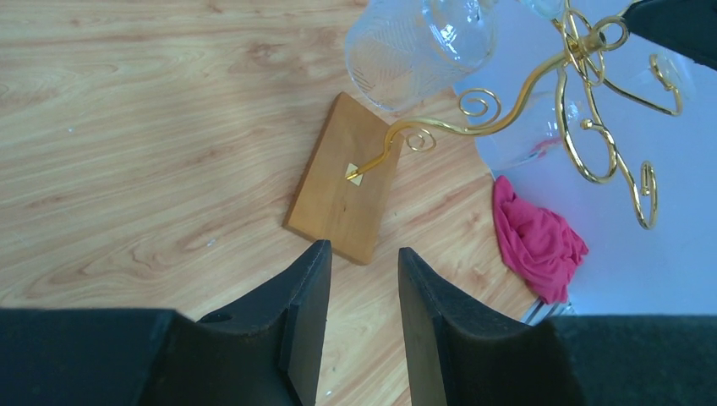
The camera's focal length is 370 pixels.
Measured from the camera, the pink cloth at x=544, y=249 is 66 centimetres away.
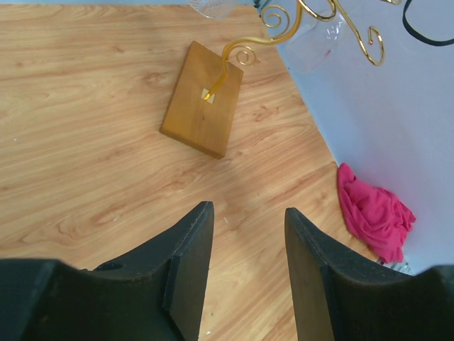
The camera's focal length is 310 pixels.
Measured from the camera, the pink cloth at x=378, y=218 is 70 centimetres away.
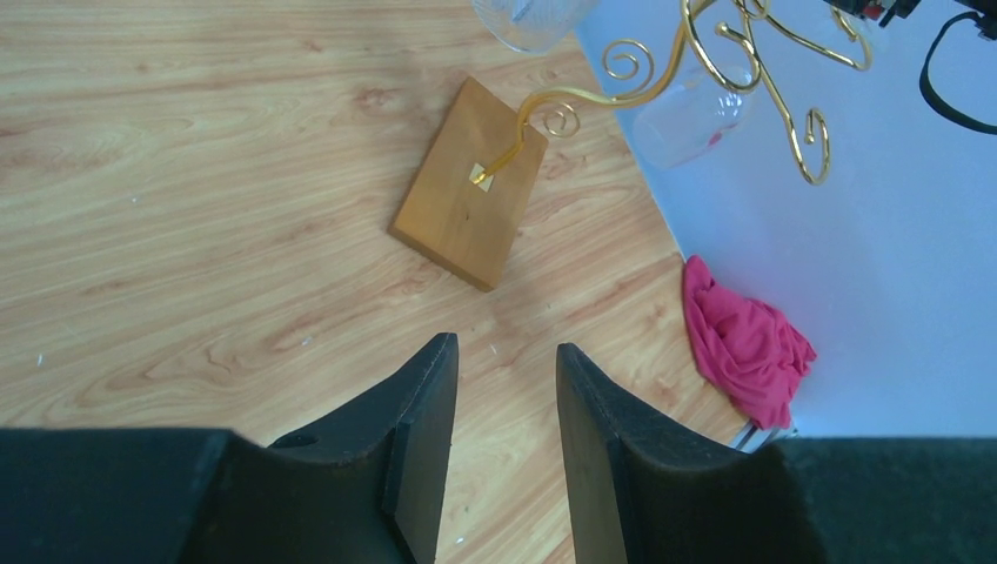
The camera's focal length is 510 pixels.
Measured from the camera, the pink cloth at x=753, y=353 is 67 centimetres away.
